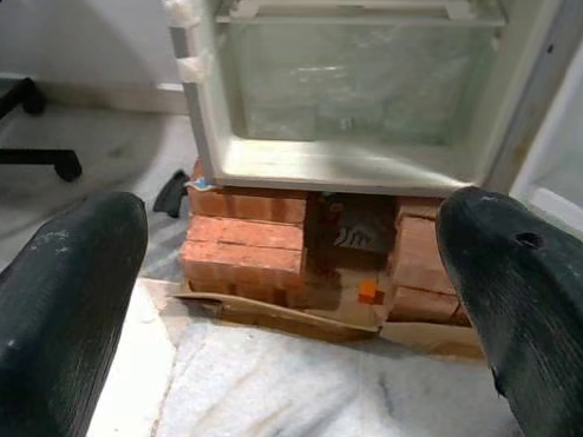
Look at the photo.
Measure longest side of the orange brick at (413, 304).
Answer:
Around 9.2 centimetres.
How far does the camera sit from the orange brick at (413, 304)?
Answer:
Around 74.3 centimetres.
